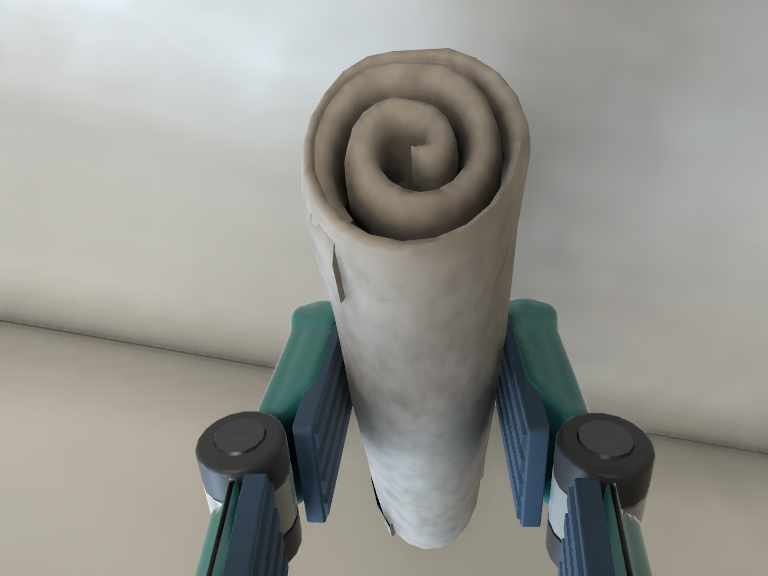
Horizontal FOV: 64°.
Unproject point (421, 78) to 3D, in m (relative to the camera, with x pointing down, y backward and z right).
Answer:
(-0.033, -0.096, 0.006)

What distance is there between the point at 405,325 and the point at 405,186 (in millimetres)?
26

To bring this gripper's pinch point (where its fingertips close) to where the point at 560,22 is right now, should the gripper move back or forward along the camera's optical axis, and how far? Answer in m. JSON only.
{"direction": "forward", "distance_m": 0.019}

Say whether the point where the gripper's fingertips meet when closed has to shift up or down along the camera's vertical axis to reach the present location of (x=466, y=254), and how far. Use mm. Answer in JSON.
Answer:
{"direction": "up", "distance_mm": 24}

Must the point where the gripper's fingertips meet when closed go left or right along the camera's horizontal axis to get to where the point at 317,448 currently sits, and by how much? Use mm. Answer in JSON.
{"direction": "left", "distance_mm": 20}

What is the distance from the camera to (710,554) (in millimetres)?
301

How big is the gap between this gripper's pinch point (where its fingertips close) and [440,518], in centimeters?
4.0

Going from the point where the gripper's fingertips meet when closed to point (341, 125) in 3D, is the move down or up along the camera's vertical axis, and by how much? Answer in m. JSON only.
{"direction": "up", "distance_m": 0.045}

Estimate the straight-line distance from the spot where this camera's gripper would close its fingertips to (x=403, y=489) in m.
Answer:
0.026

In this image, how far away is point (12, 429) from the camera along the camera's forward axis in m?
0.245

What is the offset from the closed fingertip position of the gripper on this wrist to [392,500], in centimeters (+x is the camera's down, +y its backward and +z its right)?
(3.1, -1.5, -0.6)

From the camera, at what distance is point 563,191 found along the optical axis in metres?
0.198

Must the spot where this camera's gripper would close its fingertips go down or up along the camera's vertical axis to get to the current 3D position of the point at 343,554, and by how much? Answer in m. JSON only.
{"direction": "down", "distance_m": 0.089}

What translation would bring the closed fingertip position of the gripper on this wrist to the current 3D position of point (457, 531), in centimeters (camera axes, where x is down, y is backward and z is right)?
(4.7, -3.5, 1.2)

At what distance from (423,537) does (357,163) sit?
4.51 inches

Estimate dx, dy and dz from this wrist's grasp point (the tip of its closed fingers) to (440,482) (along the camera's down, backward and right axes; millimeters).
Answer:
(22, 1, 4)

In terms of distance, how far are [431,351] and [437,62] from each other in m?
0.046

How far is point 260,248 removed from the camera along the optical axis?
0.743ft

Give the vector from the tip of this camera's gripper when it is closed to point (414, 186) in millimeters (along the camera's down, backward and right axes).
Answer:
(-35, 46, -4)

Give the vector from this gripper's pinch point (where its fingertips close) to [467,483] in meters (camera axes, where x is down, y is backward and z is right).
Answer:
(0.026, -0.012, 0.011)
